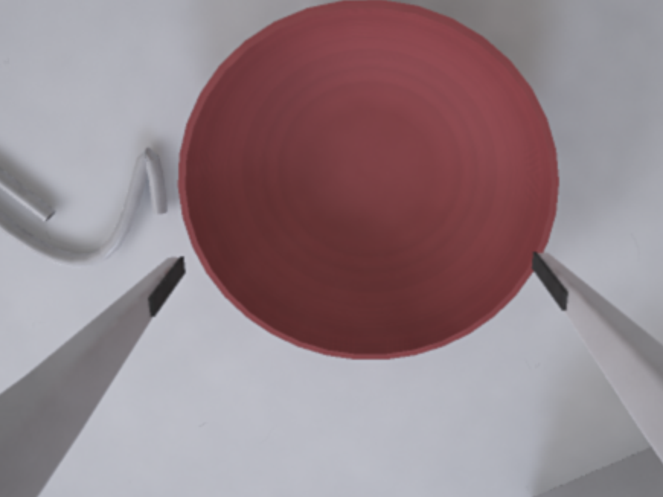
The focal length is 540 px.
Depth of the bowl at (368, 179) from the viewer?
approx. 25.3 cm
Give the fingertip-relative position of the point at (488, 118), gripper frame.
5.6 cm right / 2.9 cm up / 8.3 cm forward
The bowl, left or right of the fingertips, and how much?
0.4 cm right
